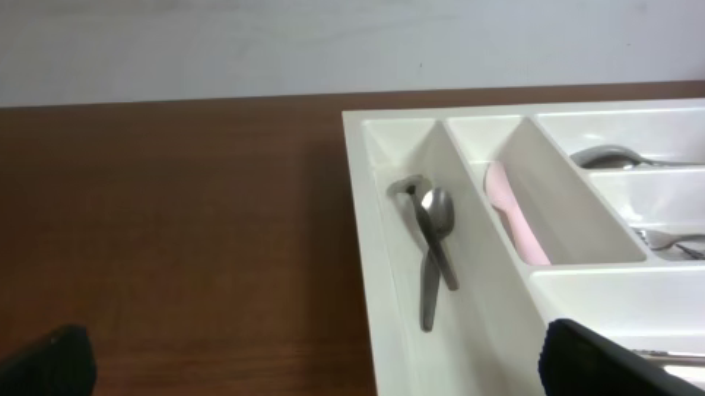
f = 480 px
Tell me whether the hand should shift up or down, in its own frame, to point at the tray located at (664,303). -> down
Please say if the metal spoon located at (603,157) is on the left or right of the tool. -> right
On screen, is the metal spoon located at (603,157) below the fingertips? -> no
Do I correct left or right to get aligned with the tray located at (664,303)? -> right
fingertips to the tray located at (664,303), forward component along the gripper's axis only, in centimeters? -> 15.1 centimeters
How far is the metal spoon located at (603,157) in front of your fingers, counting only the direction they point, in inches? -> 13.4 inches
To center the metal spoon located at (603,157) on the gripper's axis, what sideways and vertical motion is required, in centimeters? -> right 26.8 centimeters, down 10.5 centimeters
